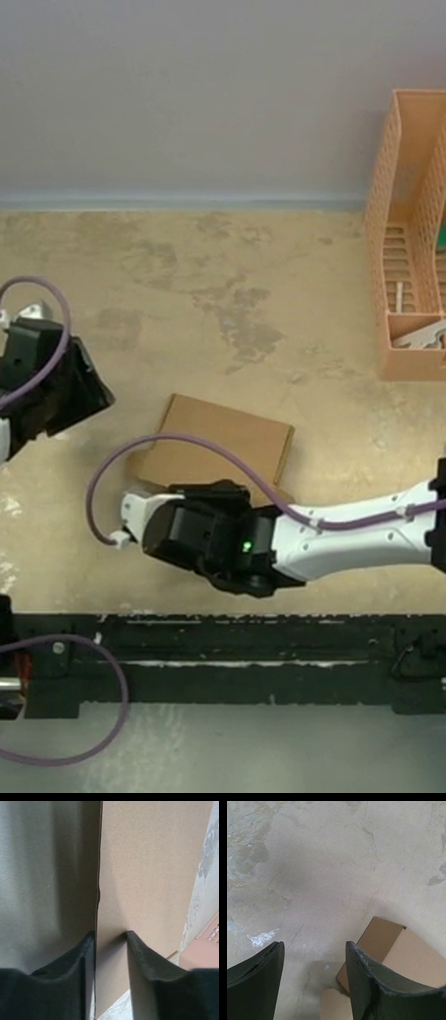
Depth check: which is nearer the camera, pixel column 439, row 876 or the box at column 406, row 954?
box at column 406, row 954
Depth check: which is nearer the camera, pixel column 348, row 831 or pixel column 389, row 868?
pixel column 348, row 831
Depth check: which is nearer the camera, pixel column 314, row 854 or pixel column 367, row 933?
pixel column 314, row 854
Find the depth of pixel column 304, row 910. (Unit: cm) Just the number.
20.7
